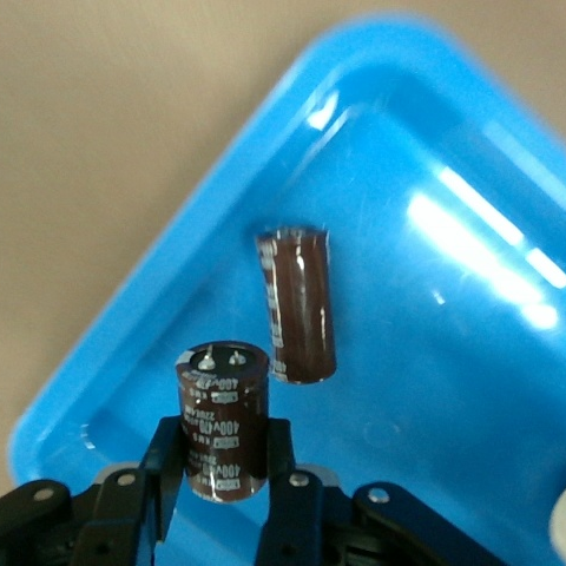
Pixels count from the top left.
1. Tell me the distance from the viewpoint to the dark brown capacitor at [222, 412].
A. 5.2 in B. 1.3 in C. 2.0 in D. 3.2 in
A.
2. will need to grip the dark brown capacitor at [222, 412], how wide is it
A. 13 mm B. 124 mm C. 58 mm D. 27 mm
D.
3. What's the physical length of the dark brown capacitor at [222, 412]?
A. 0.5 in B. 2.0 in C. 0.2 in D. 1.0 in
B.
